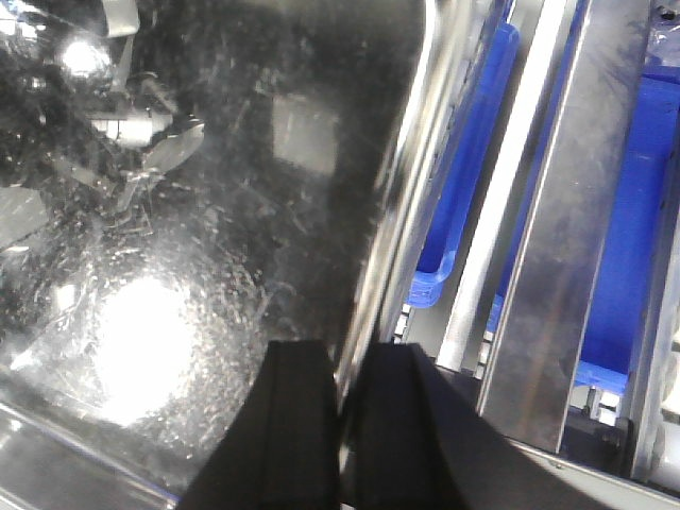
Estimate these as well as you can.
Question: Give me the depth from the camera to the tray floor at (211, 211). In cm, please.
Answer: ~15.3 centimetres

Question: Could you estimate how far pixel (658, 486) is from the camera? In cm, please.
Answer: ~25.2 centimetres

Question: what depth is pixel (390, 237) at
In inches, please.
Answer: ~5.5 inches

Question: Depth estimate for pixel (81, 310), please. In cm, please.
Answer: ~17.1 centimetres

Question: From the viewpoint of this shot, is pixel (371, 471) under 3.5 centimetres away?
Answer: No

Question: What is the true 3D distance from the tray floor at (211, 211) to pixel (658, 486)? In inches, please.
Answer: ~9.7 inches

